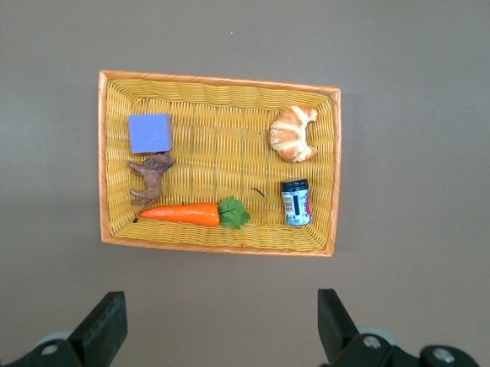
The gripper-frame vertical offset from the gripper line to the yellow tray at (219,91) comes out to 0.154m up.
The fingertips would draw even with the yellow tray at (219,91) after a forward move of 0.384m.
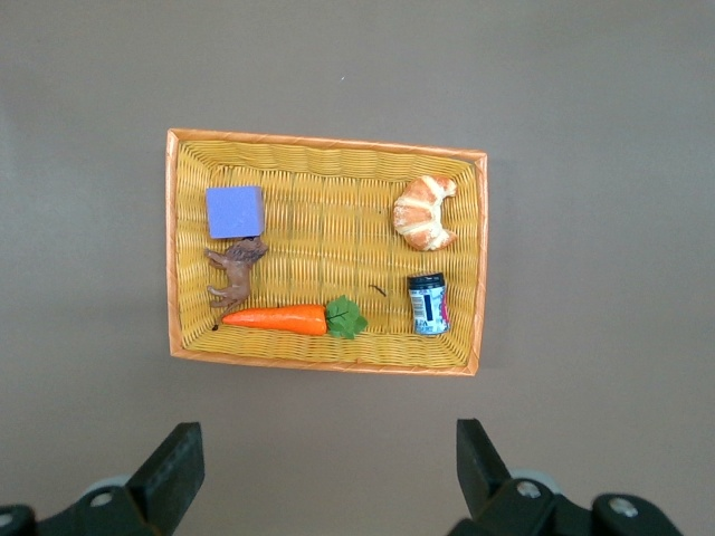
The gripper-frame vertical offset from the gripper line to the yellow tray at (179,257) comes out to 0.033m up.
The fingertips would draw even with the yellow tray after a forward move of 0.369m.
